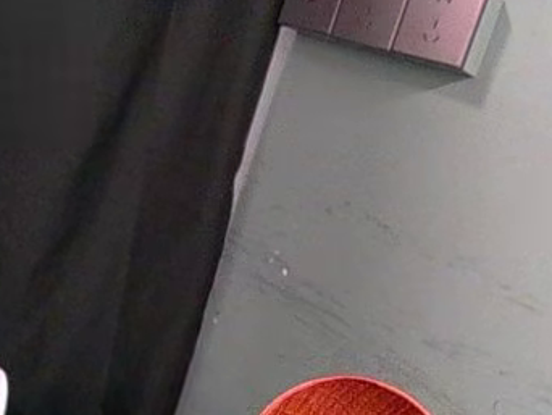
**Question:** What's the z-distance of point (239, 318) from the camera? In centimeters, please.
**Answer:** Estimated at 85.2 cm.

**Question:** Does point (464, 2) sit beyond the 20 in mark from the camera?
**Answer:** yep

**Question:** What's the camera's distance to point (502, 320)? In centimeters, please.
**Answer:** It's about 63.0 cm away.

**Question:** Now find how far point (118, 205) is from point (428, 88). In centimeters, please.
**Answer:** Around 40.7 cm, point to point.

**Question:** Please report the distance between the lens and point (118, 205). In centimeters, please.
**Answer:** About 81.5 cm from the camera.

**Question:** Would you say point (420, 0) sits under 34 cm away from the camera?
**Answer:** nope

